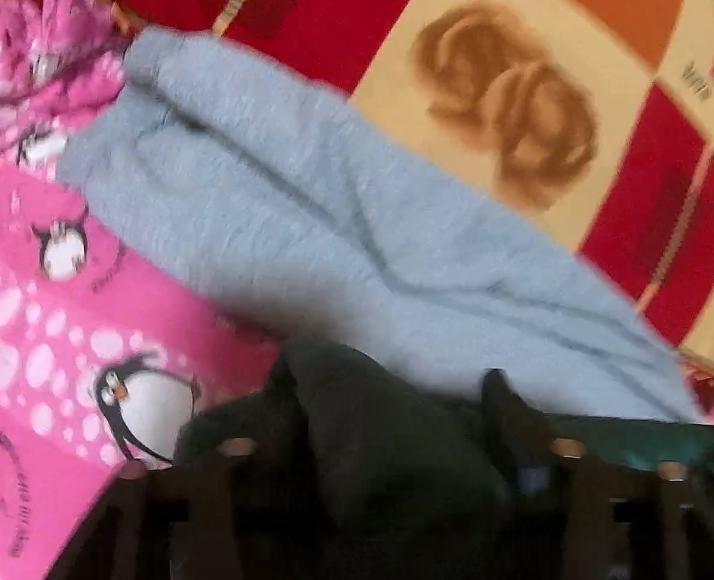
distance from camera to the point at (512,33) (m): 0.265
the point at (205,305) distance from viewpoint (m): 0.191
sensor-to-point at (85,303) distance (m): 0.158
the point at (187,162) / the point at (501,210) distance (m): 0.252
